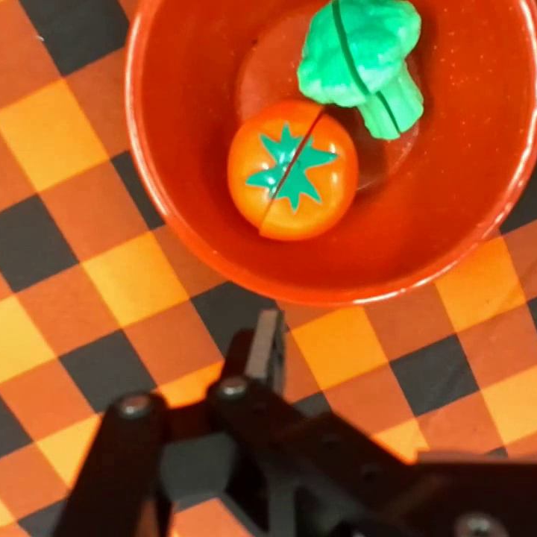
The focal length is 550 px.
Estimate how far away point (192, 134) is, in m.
0.251
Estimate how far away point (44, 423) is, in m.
0.323
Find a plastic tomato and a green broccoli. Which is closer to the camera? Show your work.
Plastic tomato: pixel (294, 162), depth ≈ 23.6 cm
Green broccoli: pixel (363, 30), depth ≈ 20.6 cm
Compare the depths: 20.6 < 23.6
Answer: green broccoli
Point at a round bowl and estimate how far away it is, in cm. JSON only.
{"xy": [214, 49], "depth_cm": 24.9}
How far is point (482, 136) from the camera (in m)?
0.233
